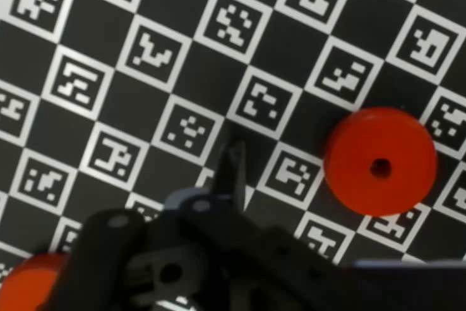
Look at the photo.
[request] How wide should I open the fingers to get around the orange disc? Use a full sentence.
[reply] Side to side, the width of the orange disc is about 37 mm.
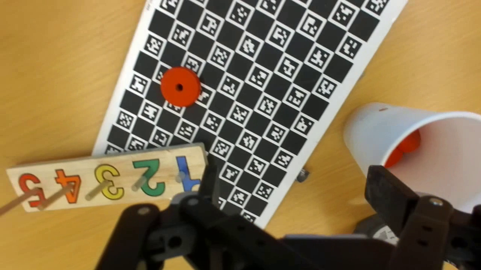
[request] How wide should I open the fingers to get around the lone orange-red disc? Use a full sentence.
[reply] Side to side, the width of the lone orange-red disc is about 38 mm.
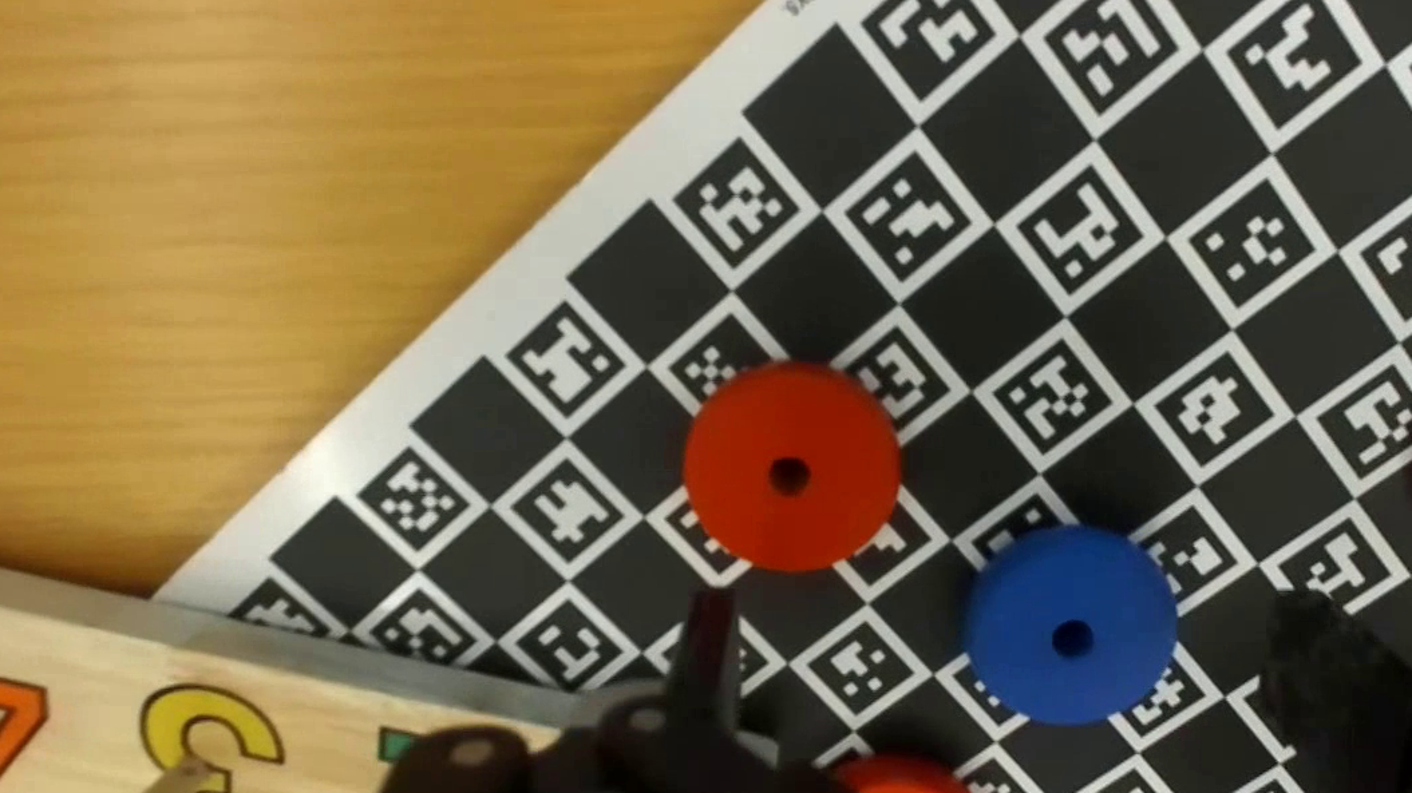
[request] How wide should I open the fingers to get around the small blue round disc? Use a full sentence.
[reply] Side to side, the width of the small blue round disc is about 37 mm.
